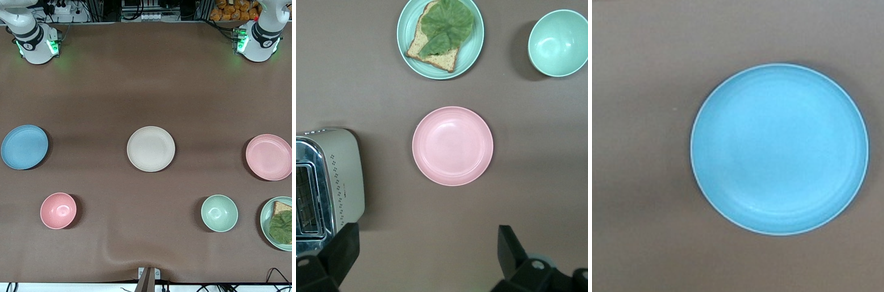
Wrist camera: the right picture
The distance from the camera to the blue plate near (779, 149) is 23.0in.
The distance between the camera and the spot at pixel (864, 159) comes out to 22.3in.
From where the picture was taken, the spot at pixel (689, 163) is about 24.1in away.
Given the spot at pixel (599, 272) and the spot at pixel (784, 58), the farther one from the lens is the spot at pixel (599, 272).
